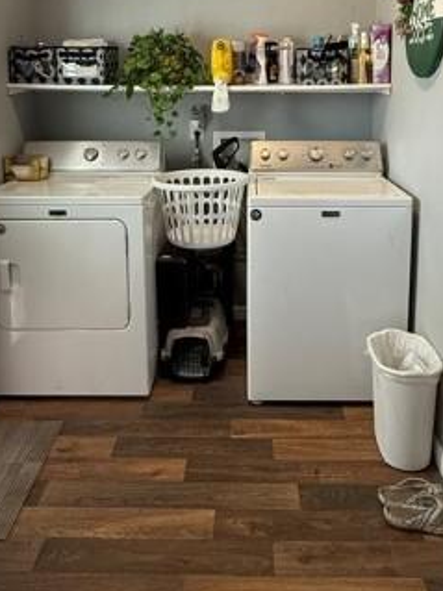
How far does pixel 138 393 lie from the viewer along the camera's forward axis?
2696mm

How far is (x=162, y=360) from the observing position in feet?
9.53

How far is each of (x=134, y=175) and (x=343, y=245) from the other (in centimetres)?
122

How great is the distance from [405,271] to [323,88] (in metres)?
0.99

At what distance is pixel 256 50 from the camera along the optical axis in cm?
275

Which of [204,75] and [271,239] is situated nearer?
[271,239]

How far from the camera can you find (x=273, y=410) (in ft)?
8.61

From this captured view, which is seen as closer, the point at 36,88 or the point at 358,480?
the point at 358,480

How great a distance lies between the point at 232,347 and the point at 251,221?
982 mm

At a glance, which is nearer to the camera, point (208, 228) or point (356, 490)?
point (356, 490)

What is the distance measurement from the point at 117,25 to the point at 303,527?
2.44 meters

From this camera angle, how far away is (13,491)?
2186 mm

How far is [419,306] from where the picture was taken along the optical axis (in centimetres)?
236

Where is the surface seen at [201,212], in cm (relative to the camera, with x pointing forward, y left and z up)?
(262, 9, 39)

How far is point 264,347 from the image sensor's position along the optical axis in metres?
2.53

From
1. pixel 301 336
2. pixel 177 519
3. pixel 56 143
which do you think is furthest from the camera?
pixel 56 143

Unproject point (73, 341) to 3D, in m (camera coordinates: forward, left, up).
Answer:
(2.62, 0.62, -0.16)

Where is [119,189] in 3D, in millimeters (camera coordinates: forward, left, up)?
(2566, 449, 485)

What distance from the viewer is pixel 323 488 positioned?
85.5 inches

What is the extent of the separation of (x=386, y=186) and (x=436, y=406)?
948 mm

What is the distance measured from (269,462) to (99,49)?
1973mm

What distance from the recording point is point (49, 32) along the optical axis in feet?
9.68

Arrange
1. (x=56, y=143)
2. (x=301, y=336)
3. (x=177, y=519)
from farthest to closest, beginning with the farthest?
(x=56, y=143), (x=301, y=336), (x=177, y=519)
